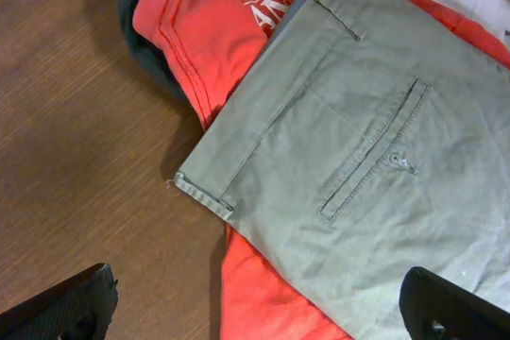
To point straight at the red garment @ (195, 38), the robot's hand shifts in its camera picture up.
The khaki-grey trousers @ (384, 161) lie roughly 17.9 centimeters from the fingertips.
The picture puts the red garment @ (195, 38) at a depth of 20.8 centimeters.
To reach the red garment @ (195, 38), the hand has to go left.
